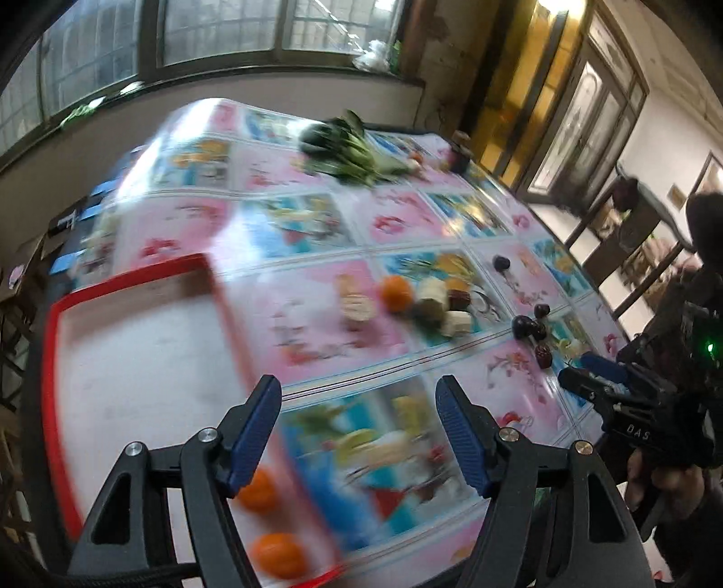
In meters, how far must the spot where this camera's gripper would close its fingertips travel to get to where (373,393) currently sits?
0.104

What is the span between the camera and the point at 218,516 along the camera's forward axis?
4.3 cm

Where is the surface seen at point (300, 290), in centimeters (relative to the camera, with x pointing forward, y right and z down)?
(27.7, -5.8, -1.6)

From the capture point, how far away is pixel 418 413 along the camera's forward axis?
0.220m

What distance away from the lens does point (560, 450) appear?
0.197ft

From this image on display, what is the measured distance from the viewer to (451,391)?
3.81 inches

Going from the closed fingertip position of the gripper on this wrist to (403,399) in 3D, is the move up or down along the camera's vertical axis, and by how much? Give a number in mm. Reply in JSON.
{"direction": "down", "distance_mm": 45}

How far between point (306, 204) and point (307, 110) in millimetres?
1064

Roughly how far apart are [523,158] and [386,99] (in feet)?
3.061

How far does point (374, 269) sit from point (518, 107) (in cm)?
149.0

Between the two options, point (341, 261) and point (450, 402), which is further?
point (341, 261)

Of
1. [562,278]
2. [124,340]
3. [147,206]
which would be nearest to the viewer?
[124,340]

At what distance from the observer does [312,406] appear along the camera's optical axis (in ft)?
0.689

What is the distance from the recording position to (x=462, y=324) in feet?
0.850

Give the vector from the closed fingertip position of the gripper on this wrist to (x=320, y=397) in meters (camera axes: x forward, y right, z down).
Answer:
(0.085, -0.031, 0.039)

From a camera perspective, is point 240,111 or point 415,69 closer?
point 240,111

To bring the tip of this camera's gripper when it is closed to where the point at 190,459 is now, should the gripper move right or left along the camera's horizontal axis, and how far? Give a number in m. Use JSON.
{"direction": "left", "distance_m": 0.048}

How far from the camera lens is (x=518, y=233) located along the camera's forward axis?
0.441m

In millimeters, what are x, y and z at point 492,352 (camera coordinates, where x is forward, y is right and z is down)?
(273, 144, 50)

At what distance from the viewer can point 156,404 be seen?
174 millimetres

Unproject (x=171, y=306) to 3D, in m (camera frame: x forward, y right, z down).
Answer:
(0.229, -0.184, 0.001)

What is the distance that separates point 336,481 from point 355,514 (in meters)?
0.030

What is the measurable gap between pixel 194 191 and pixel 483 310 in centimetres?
40.5

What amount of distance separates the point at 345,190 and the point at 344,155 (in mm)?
103

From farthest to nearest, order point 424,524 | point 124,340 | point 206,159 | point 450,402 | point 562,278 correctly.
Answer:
point 562,278
point 206,159
point 124,340
point 424,524
point 450,402

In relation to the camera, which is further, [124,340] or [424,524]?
[124,340]

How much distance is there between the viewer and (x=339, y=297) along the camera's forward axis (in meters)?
0.279
